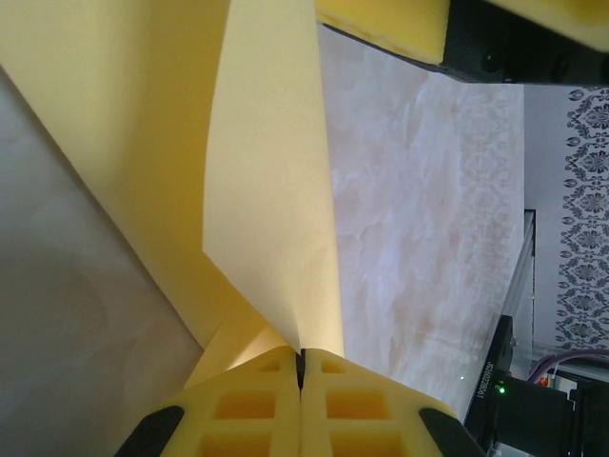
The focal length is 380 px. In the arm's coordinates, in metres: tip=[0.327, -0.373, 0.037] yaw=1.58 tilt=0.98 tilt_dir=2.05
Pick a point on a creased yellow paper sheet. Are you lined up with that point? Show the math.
Creased yellow paper sheet: pixel (115, 75)
Where the gripper would land, going straight down: (259, 354)
Error right in the picture ≈ -0.037 m
Error up in the picture ≈ 0.064 m
Picture right, in the arm's axes = (cos(yaw), sin(yaw)) = (cos(1.58), sin(1.58)) = (-0.009, 1.000)
Picture up, in the arm's axes = (-sin(yaw), cos(yaw)) = (-1.000, -0.009)
Move = error right × picture right + error up × picture up = -0.037 × (-0.009, 1.000) + 0.064 × (-1.000, -0.009) = (-0.064, -0.038) m
Target = tip + move = (0.327, -0.373) + (-0.064, -0.038) = (0.263, -0.411) m
Distance to move = √((-0.064)² + (-0.038)²) = 0.074 m
Lined up (within 0.02 m)? 0.074 ≥ 0.02, so no
